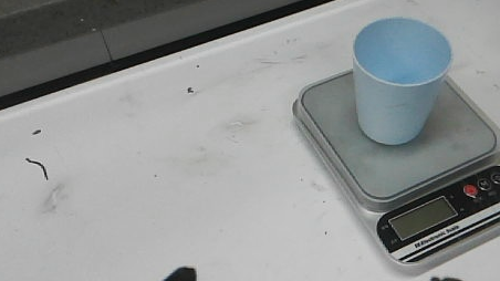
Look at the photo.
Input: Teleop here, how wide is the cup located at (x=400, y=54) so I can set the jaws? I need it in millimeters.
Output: Approx. 66 millimeters
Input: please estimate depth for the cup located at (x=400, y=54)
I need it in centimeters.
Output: Approx. 45 centimeters
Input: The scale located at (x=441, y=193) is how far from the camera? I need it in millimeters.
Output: Approx. 452 millimeters
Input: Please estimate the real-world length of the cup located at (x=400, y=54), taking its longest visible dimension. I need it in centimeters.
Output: Approx. 10 centimeters
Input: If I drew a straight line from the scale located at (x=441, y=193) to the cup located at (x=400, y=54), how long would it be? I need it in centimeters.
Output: Approx. 12 centimeters
